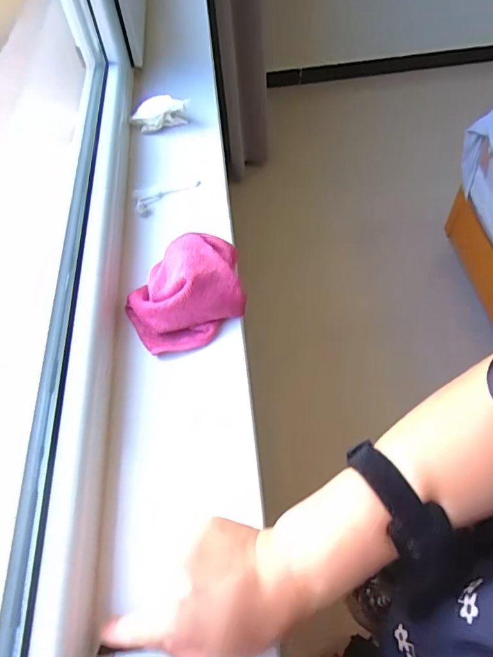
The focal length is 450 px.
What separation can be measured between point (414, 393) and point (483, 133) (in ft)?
5.00

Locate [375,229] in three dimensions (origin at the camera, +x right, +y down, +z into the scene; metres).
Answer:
(0.589, -0.454, 2.070)

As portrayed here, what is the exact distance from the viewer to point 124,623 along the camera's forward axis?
294 millimetres

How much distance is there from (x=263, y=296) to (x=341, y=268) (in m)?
0.42

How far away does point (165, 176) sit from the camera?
0.58 meters

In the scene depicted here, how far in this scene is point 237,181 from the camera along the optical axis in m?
2.09

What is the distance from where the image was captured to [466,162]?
1.40 meters

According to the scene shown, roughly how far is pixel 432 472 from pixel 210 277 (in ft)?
0.82

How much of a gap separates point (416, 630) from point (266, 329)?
2.14m

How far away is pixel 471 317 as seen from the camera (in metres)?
2.19

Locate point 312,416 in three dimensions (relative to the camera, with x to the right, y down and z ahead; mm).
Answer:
(390, 514, 2653)

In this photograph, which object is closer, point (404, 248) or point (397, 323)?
point (404, 248)

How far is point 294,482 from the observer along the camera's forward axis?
8.753ft

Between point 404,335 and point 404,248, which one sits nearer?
point 404,248

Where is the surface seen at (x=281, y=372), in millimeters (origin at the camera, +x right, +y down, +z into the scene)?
(200, 252, 2589)

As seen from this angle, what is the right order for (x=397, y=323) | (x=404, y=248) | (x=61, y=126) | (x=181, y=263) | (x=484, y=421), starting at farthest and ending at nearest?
(x=397, y=323) > (x=404, y=248) > (x=61, y=126) > (x=181, y=263) > (x=484, y=421)

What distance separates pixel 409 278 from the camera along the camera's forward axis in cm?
212.8

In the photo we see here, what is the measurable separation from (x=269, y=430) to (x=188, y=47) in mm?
2108

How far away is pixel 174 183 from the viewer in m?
0.58

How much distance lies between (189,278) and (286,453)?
2395mm

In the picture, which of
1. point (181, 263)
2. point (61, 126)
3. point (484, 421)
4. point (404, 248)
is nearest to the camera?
point (484, 421)

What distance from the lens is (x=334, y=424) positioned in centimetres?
265.8

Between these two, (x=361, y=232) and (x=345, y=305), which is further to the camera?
(x=345, y=305)
